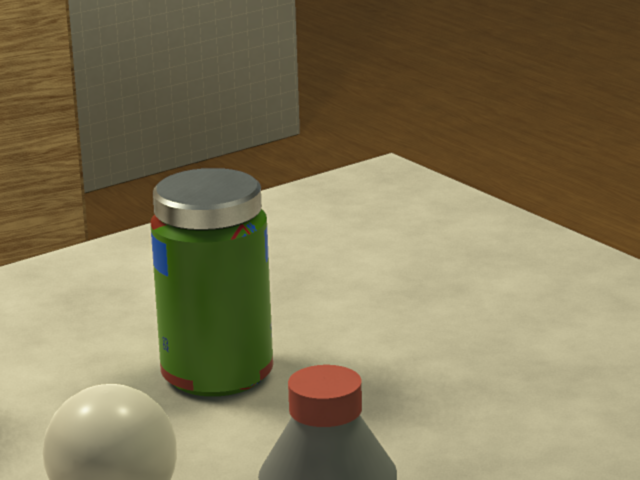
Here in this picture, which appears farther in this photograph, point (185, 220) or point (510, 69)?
point (510, 69)

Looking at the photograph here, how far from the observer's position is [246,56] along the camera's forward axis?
3.42 meters

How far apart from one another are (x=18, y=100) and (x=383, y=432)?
1.30 m

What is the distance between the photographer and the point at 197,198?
1.04 metres

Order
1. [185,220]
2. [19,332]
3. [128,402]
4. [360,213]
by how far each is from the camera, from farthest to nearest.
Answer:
[360,213]
[19,332]
[185,220]
[128,402]

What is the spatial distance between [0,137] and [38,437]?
1255mm

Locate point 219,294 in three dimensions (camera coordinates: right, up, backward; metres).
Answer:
(-0.055, -0.030, -1.043)

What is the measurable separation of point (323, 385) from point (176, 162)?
8.685 feet

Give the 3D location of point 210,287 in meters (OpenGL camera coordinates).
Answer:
(-0.060, -0.026, -1.041)

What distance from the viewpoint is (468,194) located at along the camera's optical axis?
134.4 centimetres

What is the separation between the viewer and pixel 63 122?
227.7 cm

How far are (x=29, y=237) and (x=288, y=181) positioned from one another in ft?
3.52

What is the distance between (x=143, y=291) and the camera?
1209mm

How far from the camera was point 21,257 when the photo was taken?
7.596ft

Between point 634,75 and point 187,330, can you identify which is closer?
point 187,330

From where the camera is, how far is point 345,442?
0.77 metres

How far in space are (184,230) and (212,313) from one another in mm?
49

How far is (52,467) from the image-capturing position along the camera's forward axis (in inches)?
36.67

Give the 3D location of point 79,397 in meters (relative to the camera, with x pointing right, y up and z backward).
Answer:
(-0.118, -0.078, -0.940)

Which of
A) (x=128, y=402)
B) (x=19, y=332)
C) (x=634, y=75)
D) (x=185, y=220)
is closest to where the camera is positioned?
(x=128, y=402)

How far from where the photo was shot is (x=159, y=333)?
42.35 inches

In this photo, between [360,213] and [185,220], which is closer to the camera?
[185,220]
